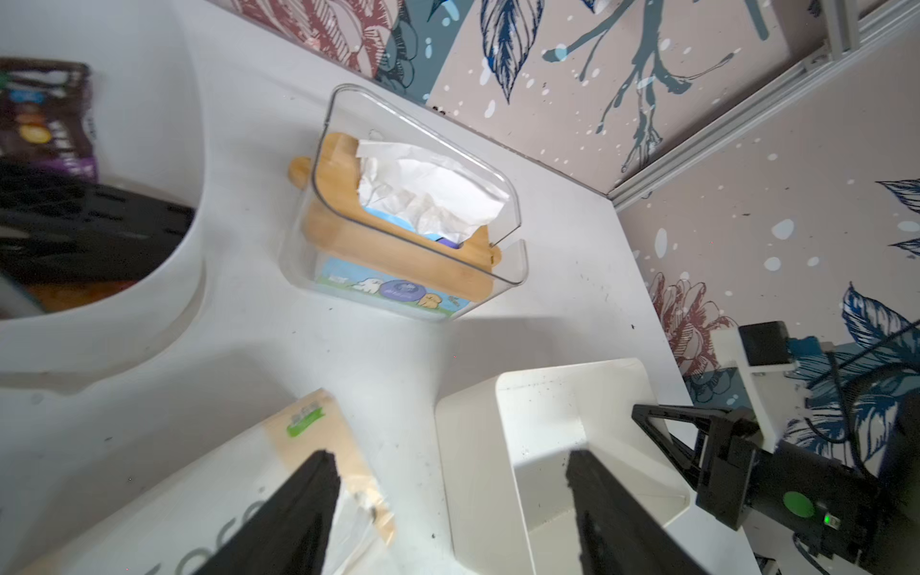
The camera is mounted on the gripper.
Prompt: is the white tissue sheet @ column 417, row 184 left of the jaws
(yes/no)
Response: Yes

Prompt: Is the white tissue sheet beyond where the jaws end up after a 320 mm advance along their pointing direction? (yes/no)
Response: No

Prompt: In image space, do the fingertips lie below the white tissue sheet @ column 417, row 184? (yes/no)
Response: Yes

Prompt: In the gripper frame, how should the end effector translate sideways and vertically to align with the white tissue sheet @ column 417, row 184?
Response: 29 mm to the left and 38 mm up

